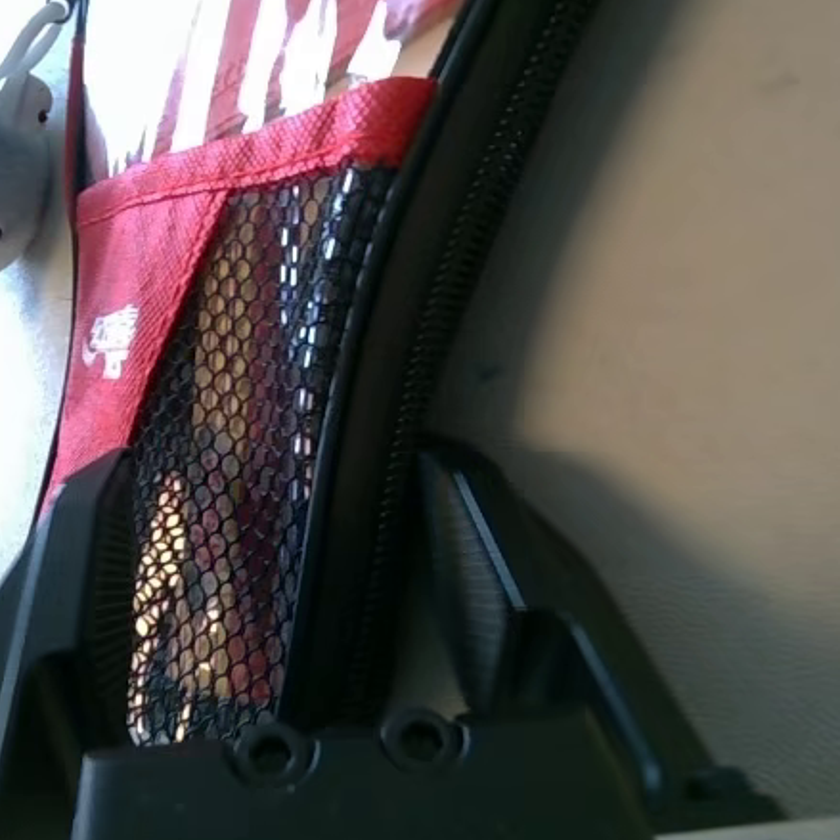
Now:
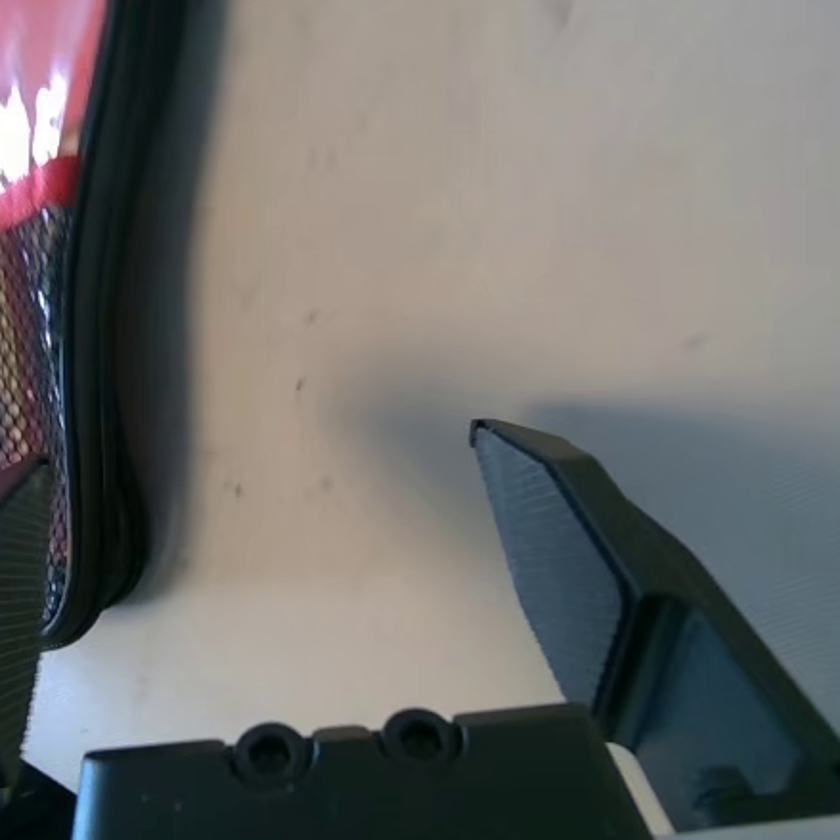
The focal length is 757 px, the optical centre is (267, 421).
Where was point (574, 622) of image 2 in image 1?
on the gripper
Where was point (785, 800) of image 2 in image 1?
on the gripper
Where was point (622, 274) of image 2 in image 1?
out of view
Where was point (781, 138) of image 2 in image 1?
out of view
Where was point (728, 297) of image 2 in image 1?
out of view
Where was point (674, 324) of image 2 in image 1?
out of view
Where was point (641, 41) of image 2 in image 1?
out of view
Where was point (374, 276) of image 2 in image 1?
out of view
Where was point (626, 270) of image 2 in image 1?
out of view
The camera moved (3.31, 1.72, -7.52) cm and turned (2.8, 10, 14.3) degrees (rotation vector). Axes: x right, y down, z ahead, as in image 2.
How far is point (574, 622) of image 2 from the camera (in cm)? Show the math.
Same point in image 1: it moves with the camera, so can't triangulate
Estimated depth ≈ 10.0 cm
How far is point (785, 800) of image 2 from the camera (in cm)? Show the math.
Same point in image 1: it moves with the camera, so can't triangulate
Estimated depth ≈ 6.5 cm
